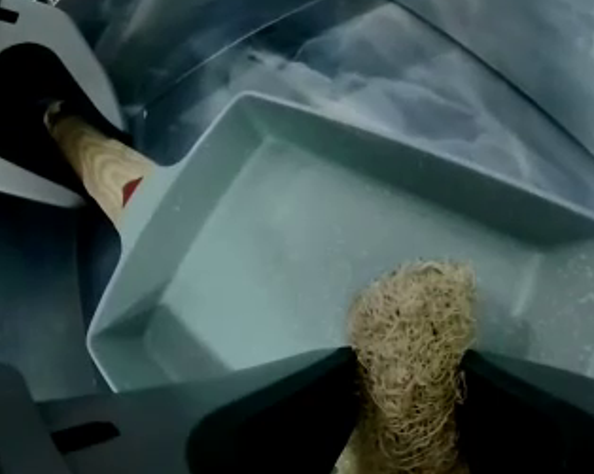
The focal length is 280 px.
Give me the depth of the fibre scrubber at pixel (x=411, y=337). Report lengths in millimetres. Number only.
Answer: 84
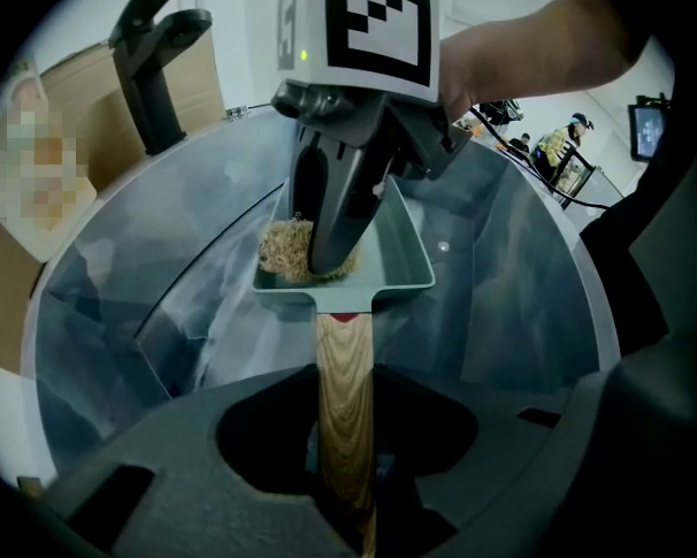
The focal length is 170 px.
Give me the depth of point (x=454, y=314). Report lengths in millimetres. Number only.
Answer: 163
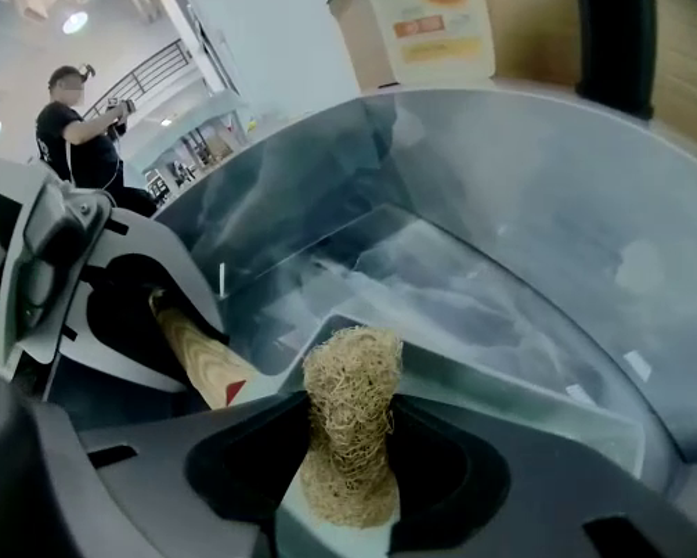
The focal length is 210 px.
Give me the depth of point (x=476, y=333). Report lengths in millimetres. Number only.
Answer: 132
